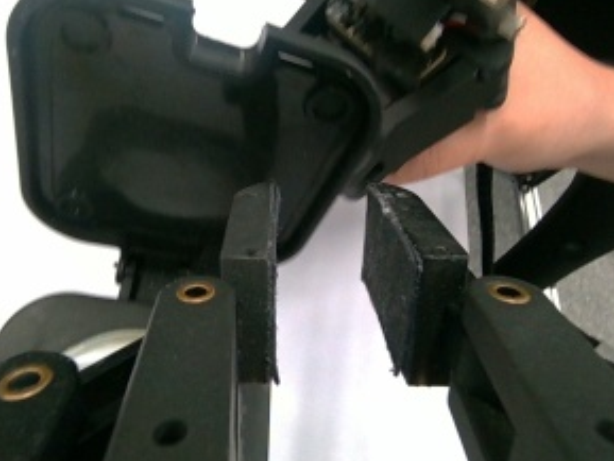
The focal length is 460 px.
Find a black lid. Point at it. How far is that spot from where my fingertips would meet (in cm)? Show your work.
Where the fingertips would meet: at (317, 223), depth: about 11.2 cm
Black lid: at (168, 117), depth: about 9.6 cm
Ahead = object depth - fingertip depth = 9.6 - 11.2 = -1.6 cm
Right of the fingertips: about -3.2 cm
Down from the fingertips: about -2.2 cm
Straight-line distance = sqrt(ahead^2 + right^2 + down^2) = sqrt((-1.6)^2 + (-3.2)^2 + (-2.2)^2) = 4.2 cm
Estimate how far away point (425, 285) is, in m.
0.077
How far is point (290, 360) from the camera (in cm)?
22.4
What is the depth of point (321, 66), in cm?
8.8
